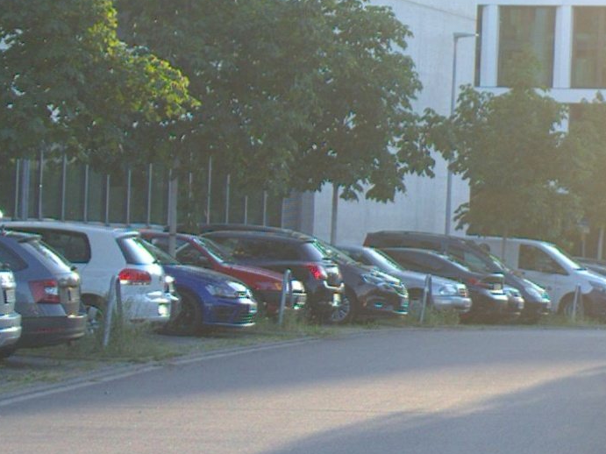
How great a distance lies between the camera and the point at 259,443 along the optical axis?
860 inches

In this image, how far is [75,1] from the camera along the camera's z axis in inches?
1306

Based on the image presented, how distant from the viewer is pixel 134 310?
111 feet

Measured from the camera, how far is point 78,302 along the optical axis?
3086 centimetres

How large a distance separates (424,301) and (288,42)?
8.84 meters

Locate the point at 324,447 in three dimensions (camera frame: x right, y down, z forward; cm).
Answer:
(16, 158, 2163)

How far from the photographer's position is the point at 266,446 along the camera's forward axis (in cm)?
2169

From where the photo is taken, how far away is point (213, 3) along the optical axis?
44.3 metres

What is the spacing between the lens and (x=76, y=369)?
102 ft

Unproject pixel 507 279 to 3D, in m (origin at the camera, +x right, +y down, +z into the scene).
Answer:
(3.98, 1.00, 58.48)

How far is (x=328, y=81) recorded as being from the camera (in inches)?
1789

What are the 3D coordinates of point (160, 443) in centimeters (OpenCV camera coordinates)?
(-103, 156, 2174)

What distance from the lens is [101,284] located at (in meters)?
31.2
